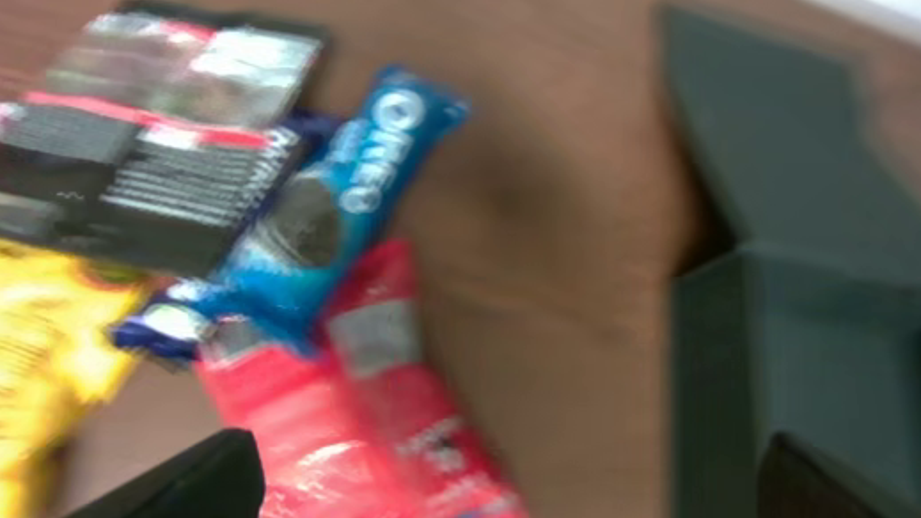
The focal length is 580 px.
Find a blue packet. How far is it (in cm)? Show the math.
Location: (297, 252)
Opposite edges: (292, 179), (375, 236)
Size in pixels = sqrt((375 - 292)^2 + (236 - 179)^2) = 101 px
Actual size ≈ 4.5 cm
Depth = focal length * actual size / size in pixels = 580 * 4.5 / 101 = 25.8 cm
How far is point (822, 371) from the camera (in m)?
0.387
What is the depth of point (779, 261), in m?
0.310
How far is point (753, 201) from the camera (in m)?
0.333
